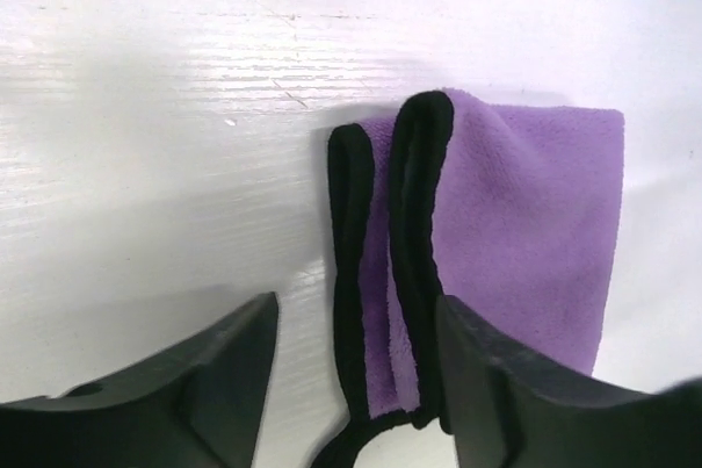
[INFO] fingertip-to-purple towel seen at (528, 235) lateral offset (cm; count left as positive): -7.1
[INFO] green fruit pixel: can't see any green fruit
